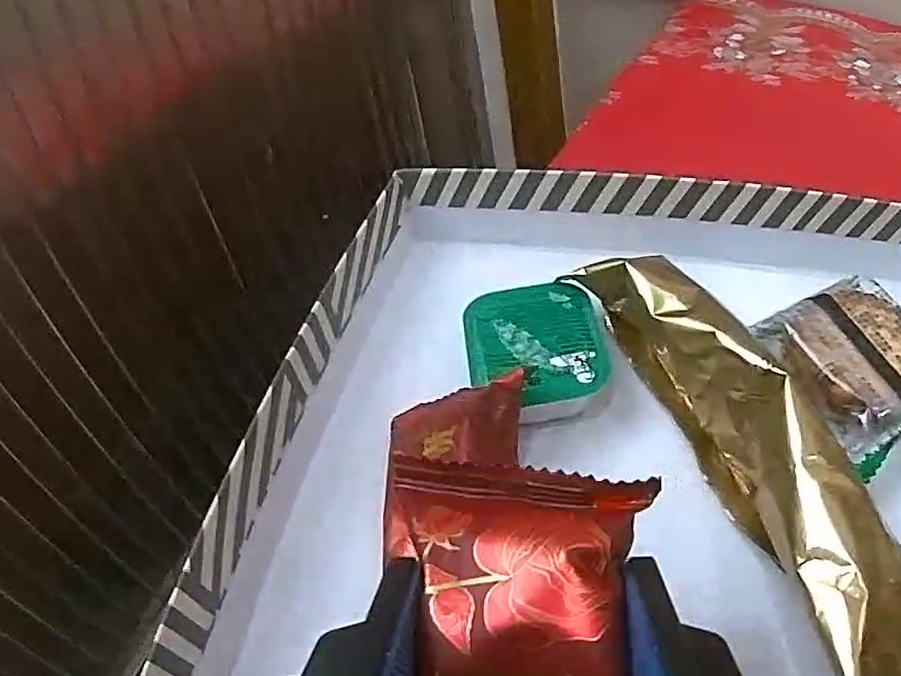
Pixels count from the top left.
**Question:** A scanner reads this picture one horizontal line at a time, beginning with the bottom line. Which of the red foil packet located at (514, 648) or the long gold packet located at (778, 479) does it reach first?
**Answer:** the red foil packet

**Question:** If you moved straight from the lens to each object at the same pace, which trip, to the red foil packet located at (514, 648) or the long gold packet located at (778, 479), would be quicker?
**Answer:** the red foil packet

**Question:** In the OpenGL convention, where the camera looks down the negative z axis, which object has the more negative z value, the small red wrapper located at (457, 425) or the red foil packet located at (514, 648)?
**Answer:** the small red wrapper

